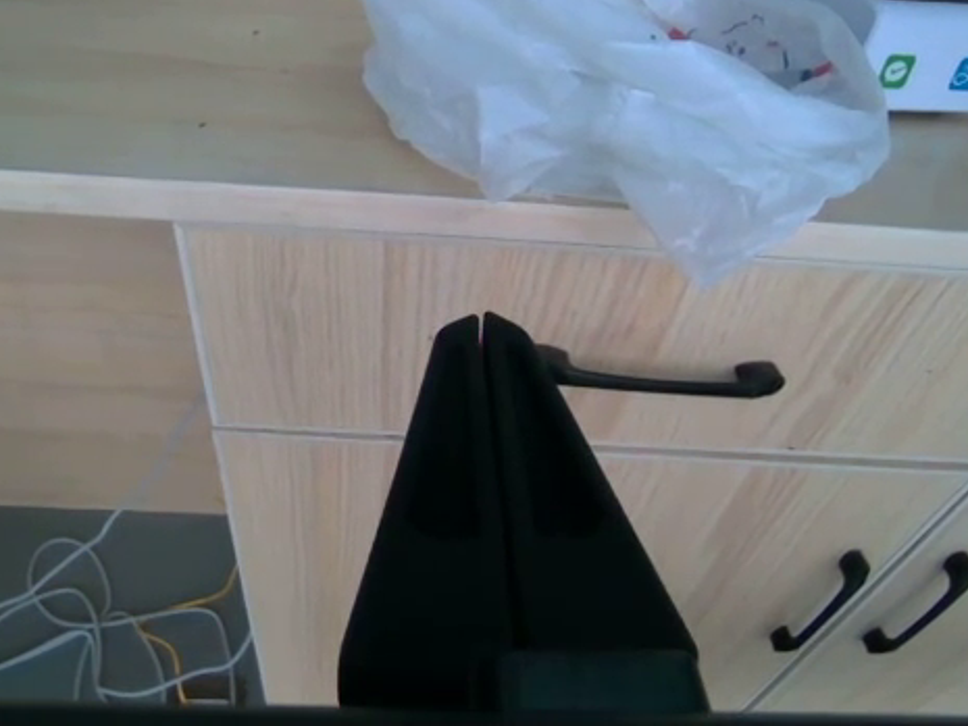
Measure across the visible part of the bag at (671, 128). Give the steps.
Real size ~ 18.2 cm
Edge pixels: (392, 128), (887, 128)
Apparent size = 887 - 392 = 495 px
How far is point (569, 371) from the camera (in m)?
0.317
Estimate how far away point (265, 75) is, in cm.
33.9
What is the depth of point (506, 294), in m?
0.296
